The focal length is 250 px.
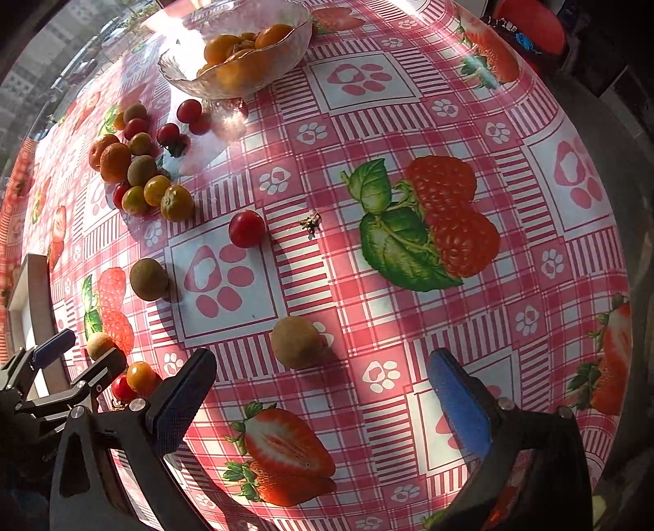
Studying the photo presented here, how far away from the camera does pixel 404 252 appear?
4.92 inches

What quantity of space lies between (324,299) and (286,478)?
119 millimetres

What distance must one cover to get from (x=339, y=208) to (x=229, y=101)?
12.9cm

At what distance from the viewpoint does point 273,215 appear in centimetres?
13.5

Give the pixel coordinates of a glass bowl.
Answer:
[286, 36]

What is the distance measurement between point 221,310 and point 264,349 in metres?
0.033

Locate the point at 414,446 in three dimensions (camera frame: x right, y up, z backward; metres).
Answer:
(0.054, -0.097, -0.114)

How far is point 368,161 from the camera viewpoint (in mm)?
132

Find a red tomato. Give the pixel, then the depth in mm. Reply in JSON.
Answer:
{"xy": [247, 228], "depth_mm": 121}

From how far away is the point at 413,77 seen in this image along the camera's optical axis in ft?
0.434

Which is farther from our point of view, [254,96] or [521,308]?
[254,96]

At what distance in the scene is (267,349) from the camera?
0.427 ft

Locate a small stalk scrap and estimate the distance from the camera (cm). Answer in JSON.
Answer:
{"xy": [312, 223], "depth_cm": 13.0}

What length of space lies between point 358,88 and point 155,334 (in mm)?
219

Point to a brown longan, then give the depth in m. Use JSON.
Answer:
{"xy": [298, 343], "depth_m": 0.111}

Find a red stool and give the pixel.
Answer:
(530,32)

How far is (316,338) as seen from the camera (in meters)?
0.114

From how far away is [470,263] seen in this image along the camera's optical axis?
0.120 m

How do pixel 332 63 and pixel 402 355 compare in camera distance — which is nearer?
pixel 402 355

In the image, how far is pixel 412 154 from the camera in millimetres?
129

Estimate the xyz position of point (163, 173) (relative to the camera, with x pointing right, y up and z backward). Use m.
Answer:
(-0.119, 0.080, -0.151)
